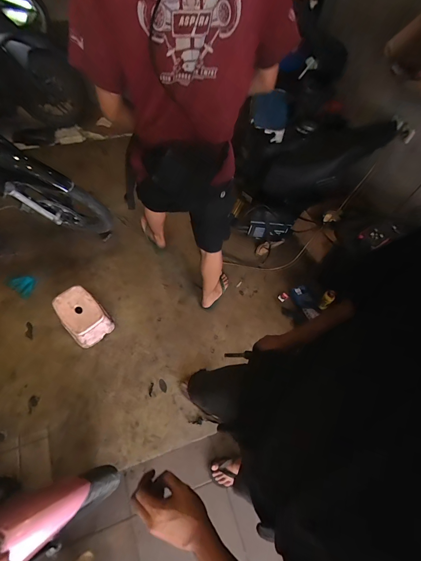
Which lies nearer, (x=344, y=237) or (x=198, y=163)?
(x=198, y=163)

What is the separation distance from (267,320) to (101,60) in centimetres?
143.7

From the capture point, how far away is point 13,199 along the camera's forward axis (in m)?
1.566

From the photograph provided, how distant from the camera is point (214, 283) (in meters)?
1.676

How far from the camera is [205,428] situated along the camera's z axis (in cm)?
139.2

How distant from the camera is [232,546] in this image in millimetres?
1169

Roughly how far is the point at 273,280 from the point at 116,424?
1.196 metres

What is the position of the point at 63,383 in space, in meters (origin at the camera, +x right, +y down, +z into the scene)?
(-0.746, 0.524, 1.449)

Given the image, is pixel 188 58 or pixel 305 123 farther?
pixel 305 123

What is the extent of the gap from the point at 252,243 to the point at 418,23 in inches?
49.52

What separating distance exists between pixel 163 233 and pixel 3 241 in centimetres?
127.0

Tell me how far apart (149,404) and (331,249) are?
50.57 inches

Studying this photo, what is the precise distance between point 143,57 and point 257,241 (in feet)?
4.735

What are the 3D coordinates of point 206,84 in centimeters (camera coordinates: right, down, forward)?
(-1.0, -50.6, 73.9)

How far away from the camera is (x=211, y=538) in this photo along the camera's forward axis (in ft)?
1.432

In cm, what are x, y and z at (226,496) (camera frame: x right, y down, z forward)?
(6.9, 95.9, 126.5)

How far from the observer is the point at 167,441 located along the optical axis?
1360 millimetres

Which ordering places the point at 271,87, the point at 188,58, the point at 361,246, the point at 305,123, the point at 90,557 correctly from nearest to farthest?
1. the point at 188,58
2. the point at 271,87
3. the point at 90,557
4. the point at 361,246
5. the point at 305,123

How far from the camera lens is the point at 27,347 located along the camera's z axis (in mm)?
1520

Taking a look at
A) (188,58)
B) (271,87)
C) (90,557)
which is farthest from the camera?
(90,557)

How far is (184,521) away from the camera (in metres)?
0.440

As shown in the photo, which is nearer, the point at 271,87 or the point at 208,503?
the point at 271,87

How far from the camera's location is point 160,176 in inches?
38.96
